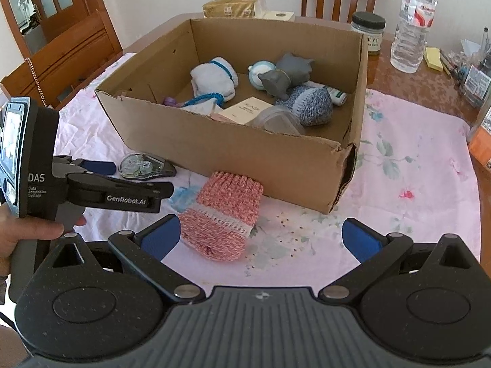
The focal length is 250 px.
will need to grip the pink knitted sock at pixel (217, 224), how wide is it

6cm, roughly.

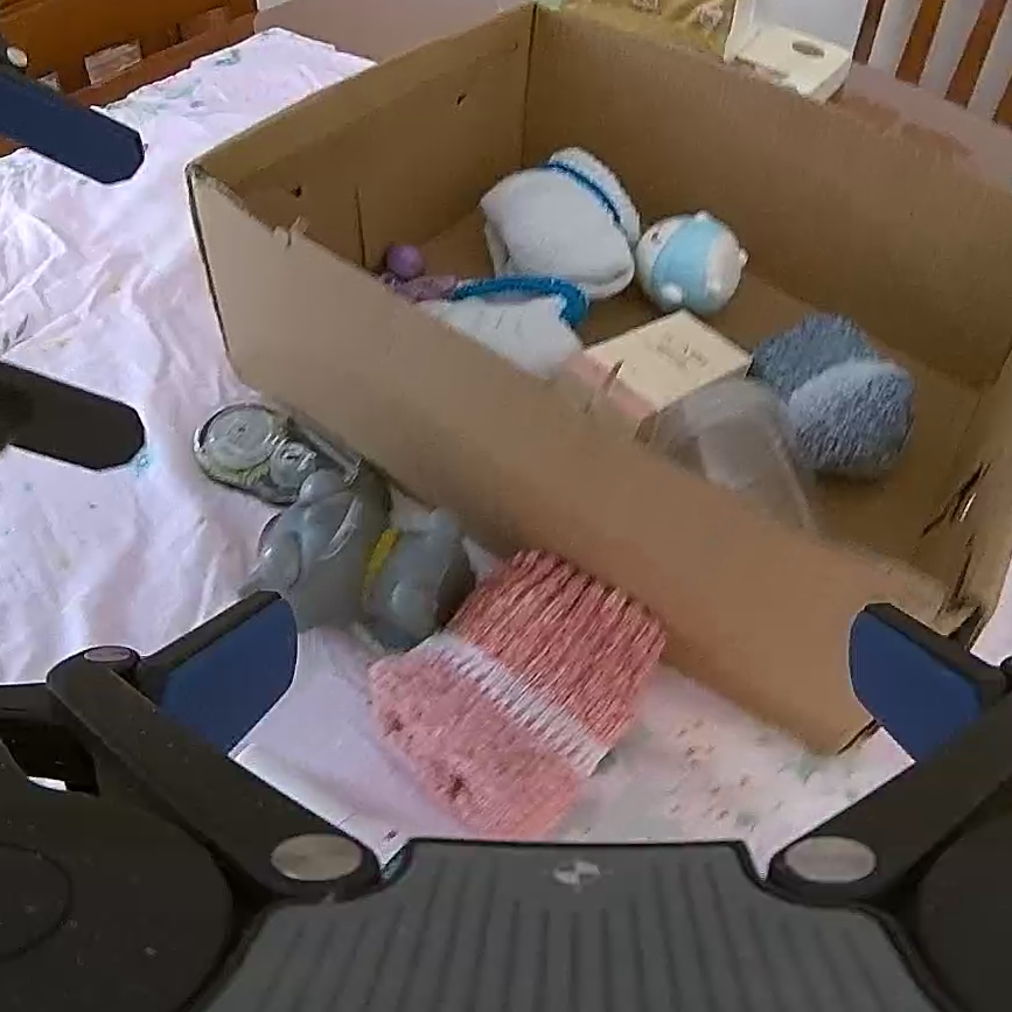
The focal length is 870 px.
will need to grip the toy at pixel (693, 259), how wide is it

5cm, roughly.

